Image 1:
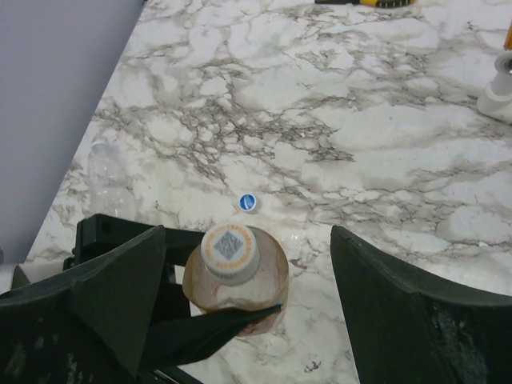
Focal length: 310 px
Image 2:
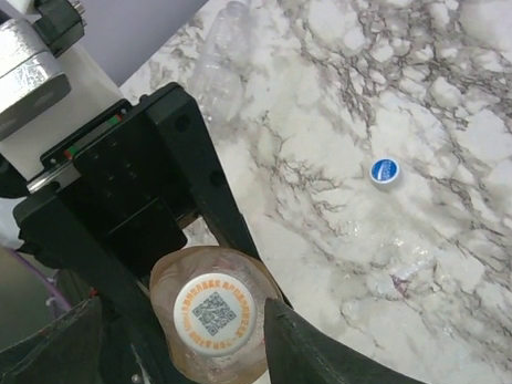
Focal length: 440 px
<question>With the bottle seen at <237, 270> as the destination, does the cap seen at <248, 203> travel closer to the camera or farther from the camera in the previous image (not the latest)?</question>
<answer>closer</answer>
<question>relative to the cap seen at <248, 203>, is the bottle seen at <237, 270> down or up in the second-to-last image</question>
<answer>down</answer>
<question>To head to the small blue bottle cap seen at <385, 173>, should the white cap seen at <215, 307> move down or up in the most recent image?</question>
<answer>up</answer>
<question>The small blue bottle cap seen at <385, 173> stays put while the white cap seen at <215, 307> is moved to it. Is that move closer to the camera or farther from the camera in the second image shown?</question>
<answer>farther</answer>
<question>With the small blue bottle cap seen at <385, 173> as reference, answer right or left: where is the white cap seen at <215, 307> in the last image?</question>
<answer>left</answer>
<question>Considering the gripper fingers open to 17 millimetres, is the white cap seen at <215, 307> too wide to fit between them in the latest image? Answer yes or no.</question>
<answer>yes</answer>
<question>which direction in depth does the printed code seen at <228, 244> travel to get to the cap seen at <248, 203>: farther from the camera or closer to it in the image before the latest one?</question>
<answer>farther</answer>
